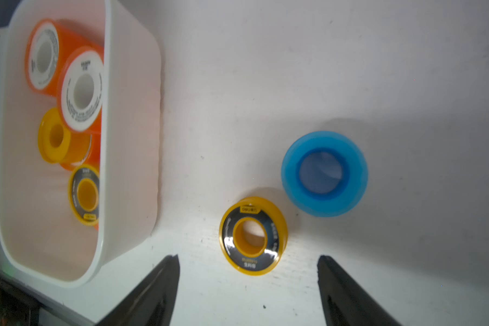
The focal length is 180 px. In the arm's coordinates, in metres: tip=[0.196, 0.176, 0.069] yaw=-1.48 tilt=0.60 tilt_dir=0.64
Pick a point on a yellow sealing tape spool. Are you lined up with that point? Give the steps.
Yellow sealing tape spool: pixel (254, 259)
Where the gripper would land if lowered straight down: (266, 235)
Error right in the picture ≈ -0.010 m
Error up in the picture ≈ -0.019 m
Picture right, in the arm's axes = (cos(yaw), sin(yaw)) = (cos(-1.48), sin(-1.48)) = (0.091, -0.996)
Picture up, in the arm's axes = (-sin(yaw), cos(yaw)) = (0.996, 0.091)
Move = error right * picture right + error up * picture up = -0.010 * (0.091, -0.996) + (-0.019) * (0.996, 0.091) = (-0.020, 0.008) m
Target = tip + move = (0.196, 0.176) + (-0.020, 0.008) = (0.176, 0.184) m
Distance to move = sqrt((-0.020)^2 + 0.008^2) = 0.022 m
Lined up (within 0.02 m)? 0.022 >= 0.02, so no
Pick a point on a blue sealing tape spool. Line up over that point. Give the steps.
Blue sealing tape spool: pixel (325, 166)
Where the gripper would land if lowered straight down: (266, 235)
Error right in the picture ≈ 0.043 m
Error up in the picture ≈ 0.049 m
Picture right, in the arm's axes = (cos(yaw), sin(yaw)) = (cos(-1.48), sin(-1.48)) = (0.091, -0.996)
Picture up, in the arm's axes = (-sin(yaw), cos(yaw)) = (0.996, 0.091)
Move = error right * picture right + error up * picture up = 0.043 * (0.091, -0.996) + 0.049 * (0.996, 0.091) = (0.053, -0.038) m
Target = tip + move = (0.196, 0.176) + (0.053, -0.038) = (0.249, 0.138) m
Distance to move = sqrt(0.053^2 + (-0.038)^2) = 0.065 m
Lined up before the move (within 0.02 m)? 0.065 >= 0.02, so no
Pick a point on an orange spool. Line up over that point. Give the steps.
Orange spool: pixel (80, 83)
Where the gripper would land if lowered straight down: (266, 235)
Error right in the picture ≈ -0.168 m
Error up in the picture ≈ 0.120 m
Picture right, in the arm's axes = (cos(yaw), sin(yaw)) = (cos(-1.48), sin(-1.48)) = (0.091, -0.996)
Picture up, in the arm's axes = (-sin(yaw), cos(yaw)) = (0.996, 0.091)
Move = error right * picture right + error up * picture up = -0.168 * (0.091, -0.996) + 0.120 * (0.996, 0.091) = (0.104, 0.178) m
Target = tip + move = (0.196, 0.176) + (0.104, 0.178) = (0.300, 0.354) m
Distance to move = sqrt(0.104^2 + 0.178^2) = 0.206 m
Lined up before the move (within 0.02 m)? 0.206 >= 0.02, so no
